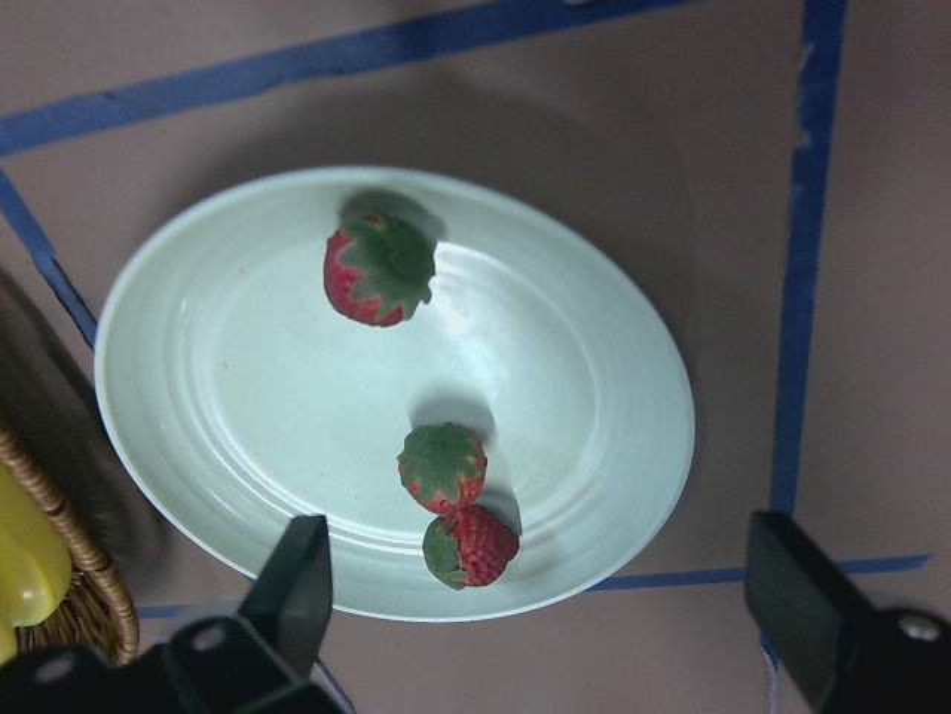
[request] I want to know the distance between the gripper fingertips and the plate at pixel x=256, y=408. I need it in cm. No need to be exact. Leave out the unit.
[reply] 13
